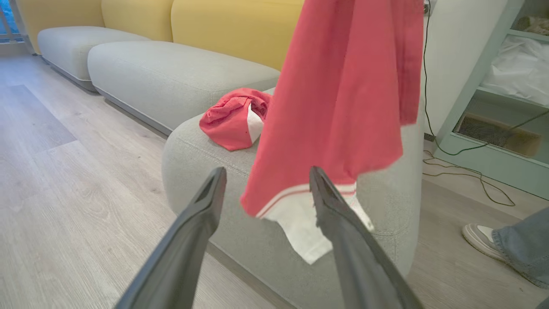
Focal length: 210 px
From the camera, how far is point (191, 115)? Reply in plain English.
Answer:
The estimated depth of point (191, 115) from the camera is 802 millimeters.
Distance of point (52, 56) from the lens? Reply in plain English.
Answer:
Seen from the camera, point (52, 56) lies at a depth of 1592 millimeters.
depth of point (224, 101)
Reply in plain English.
Answer:
The z-distance from the camera to point (224, 101) is 423 millimeters.
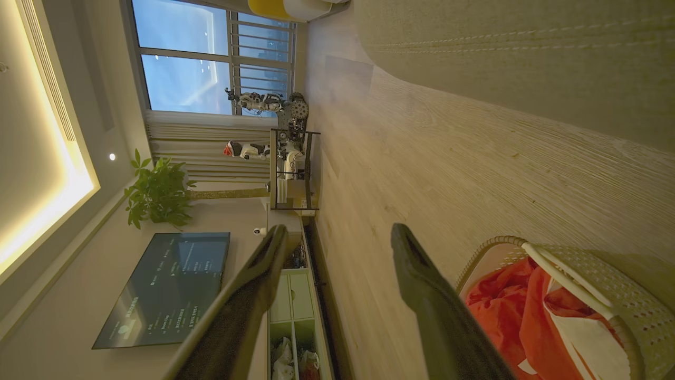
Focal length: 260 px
From the camera, how far is point (154, 64)? Reply in plain English.
Answer:
The estimated depth of point (154, 64) from the camera is 3358 millimeters.
Distance of point (367, 195) from the lens? Reply in plain English.
Answer:
Seen from the camera, point (367, 195) lies at a depth of 1297 millimeters.
depth of point (210, 115)
Reply in plain English.
Answer:
The z-distance from the camera to point (210, 115) is 3617 millimeters.
